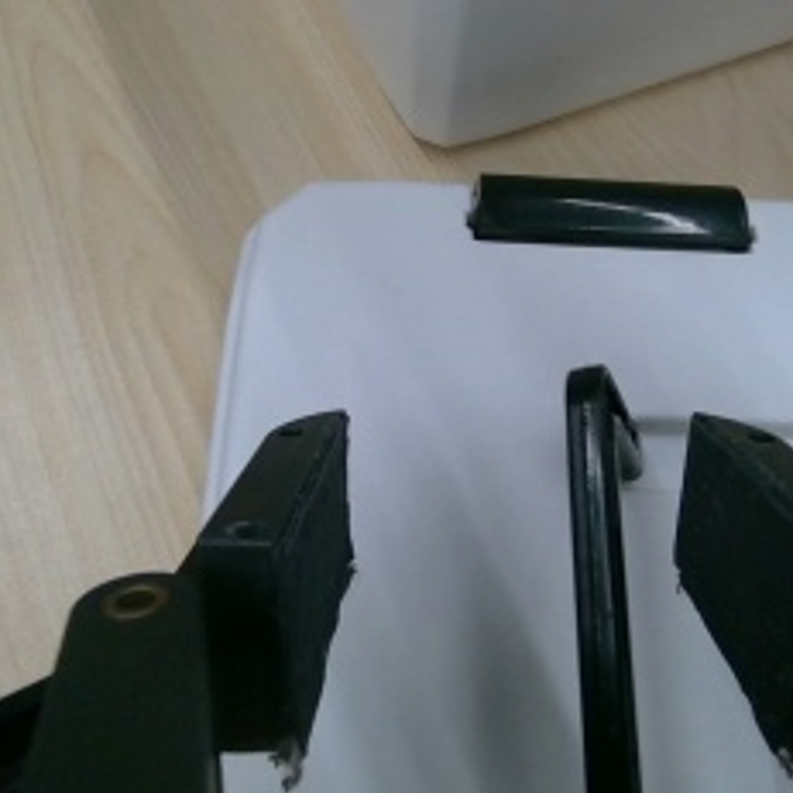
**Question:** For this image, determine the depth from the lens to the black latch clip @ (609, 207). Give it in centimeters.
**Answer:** Around 18.5 centimeters.

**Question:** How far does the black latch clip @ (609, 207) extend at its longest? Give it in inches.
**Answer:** 2.7 inches or so.

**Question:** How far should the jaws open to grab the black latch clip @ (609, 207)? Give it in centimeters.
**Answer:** 1.6 centimeters or so.

